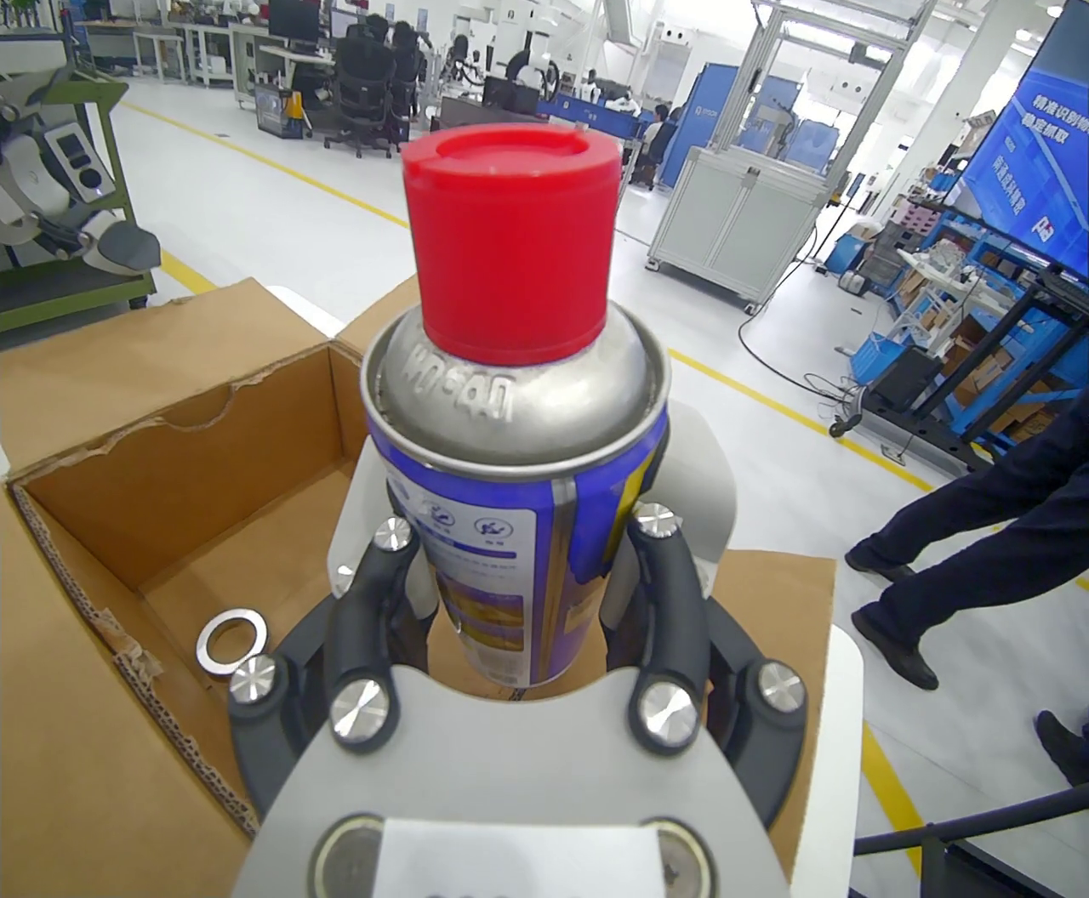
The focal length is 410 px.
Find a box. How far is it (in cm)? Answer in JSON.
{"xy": [183, 447], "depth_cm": 29.1}
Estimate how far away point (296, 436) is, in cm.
37.8
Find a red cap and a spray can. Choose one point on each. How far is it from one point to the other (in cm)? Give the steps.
Red cap: pixel (512, 210), depth ≈ 5.6 cm
Spray can: pixel (515, 397), depth ≈ 7.1 cm
Gap in the image plane ≈ 2.5 cm
Depth gap = 7.1 - 5.6 = 1.5 cm
Total distance = √(gap in the image plane² + depth gap²) = √(2.5² + 1.5²) = 2.9 cm
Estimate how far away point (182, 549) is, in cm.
33.4
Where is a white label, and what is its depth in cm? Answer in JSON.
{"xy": [425, 859], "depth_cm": 4.2}
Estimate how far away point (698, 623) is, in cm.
7.0
